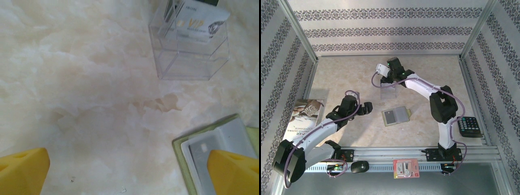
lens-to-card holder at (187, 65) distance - 26 cm
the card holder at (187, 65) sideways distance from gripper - Right: 10 cm
